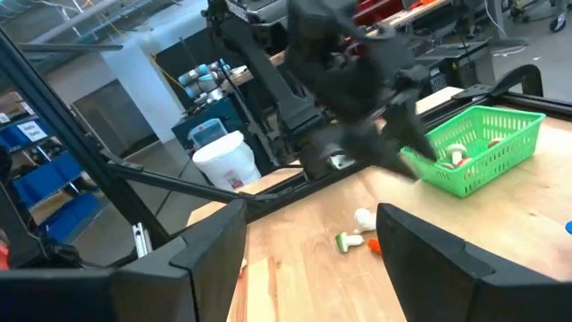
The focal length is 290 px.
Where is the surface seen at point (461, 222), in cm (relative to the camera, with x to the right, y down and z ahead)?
(21.9, 7.5, 36.0)

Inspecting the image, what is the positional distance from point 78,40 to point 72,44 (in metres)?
0.088

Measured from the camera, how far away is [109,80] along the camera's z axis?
4.379 metres

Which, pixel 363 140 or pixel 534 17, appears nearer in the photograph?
pixel 363 140

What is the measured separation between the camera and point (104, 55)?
4.241 meters

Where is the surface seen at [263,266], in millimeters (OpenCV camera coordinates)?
(-36, 167, 461)

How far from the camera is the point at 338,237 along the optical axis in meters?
0.409

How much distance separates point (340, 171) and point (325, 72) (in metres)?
0.298

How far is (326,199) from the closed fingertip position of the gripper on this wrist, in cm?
44.3

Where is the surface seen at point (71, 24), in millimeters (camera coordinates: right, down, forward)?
(-2695, -1729, 3618)

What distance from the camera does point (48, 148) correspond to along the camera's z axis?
3.413 m

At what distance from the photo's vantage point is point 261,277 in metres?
0.440

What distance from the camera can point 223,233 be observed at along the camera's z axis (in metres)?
0.077

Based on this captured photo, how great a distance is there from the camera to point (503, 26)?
3.119m

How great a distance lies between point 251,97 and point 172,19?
2519 millimetres

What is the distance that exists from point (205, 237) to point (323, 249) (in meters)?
0.383

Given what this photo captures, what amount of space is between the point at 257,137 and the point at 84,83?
3.355 m

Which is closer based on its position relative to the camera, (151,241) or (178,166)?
(151,241)

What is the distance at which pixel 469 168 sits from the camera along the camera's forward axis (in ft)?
1.199

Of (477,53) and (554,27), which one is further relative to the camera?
(554,27)

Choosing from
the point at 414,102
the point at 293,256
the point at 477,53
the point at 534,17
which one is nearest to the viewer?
the point at 414,102

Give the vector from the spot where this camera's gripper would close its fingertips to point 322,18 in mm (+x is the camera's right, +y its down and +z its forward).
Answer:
(22, -149, 153)

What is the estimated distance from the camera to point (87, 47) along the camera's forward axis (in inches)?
153.66

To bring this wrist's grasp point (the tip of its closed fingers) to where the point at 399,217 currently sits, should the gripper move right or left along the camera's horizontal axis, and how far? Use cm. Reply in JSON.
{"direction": "right", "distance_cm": 2.5}

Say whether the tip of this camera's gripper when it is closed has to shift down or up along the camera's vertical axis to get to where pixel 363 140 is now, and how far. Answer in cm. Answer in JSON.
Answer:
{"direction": "up", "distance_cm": 4.0}

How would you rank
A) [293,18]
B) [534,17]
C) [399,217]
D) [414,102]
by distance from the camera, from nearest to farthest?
1. [399,217]
2. [293,18]
3. [414,102]
4. [534,17]

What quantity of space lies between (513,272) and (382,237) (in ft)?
0.138
